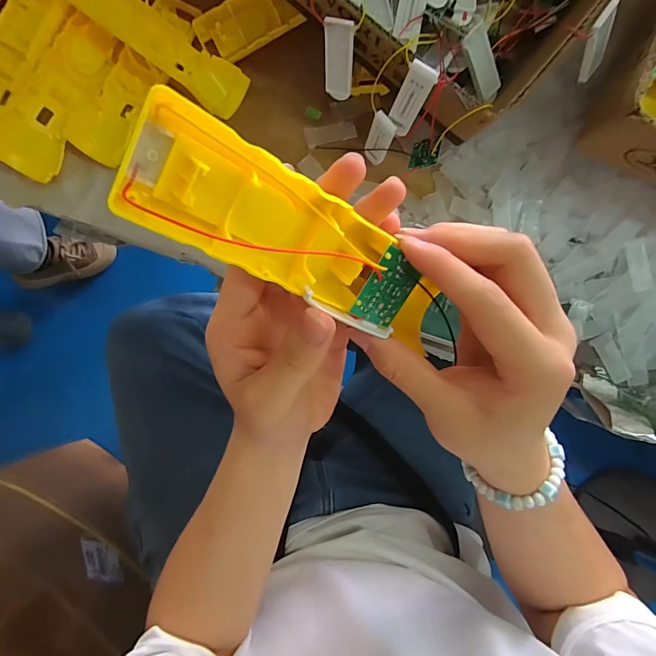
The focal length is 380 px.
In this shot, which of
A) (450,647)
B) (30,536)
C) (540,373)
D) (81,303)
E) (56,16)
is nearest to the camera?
(540,373)

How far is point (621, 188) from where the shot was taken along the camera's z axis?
0.330 m

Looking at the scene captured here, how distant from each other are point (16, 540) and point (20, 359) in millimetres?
677

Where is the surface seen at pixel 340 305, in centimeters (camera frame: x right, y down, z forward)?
(0.6, -1.0, 17.3)

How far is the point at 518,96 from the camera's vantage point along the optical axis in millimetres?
261

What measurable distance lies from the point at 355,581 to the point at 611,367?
0.311 meters

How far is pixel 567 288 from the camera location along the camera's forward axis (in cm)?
36.2

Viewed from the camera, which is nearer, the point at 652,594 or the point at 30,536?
the point at 30,536

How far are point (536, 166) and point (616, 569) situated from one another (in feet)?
1.121

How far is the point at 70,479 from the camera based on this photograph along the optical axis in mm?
836

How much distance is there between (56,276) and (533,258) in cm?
118.6

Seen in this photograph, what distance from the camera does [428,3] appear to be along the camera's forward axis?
0.281 metres

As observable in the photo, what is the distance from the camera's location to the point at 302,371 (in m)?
0.169

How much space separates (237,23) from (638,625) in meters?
0.562

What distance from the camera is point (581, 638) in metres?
0.256

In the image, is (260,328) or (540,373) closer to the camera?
(540,373)

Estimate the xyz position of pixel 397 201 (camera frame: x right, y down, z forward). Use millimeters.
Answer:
(30, -54, 160)

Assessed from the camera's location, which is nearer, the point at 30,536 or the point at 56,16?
the point at 56,16

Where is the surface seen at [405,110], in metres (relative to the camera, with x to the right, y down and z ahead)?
(0.059, -0.165, 0.286)

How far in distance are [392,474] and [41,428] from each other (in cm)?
114.3

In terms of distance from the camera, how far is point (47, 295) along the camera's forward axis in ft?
3.511

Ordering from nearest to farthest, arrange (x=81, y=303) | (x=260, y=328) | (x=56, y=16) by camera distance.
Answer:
(x=260, y=328), (x=56, y=16), (x=81, y=303)

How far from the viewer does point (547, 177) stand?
13.53 inches
